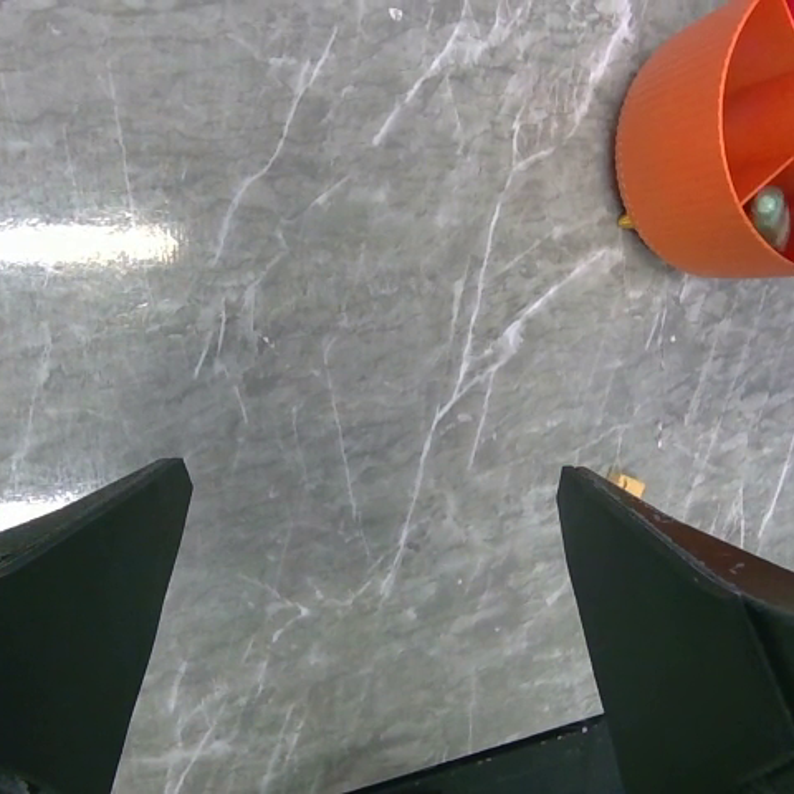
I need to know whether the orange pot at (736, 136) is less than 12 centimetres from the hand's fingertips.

nope

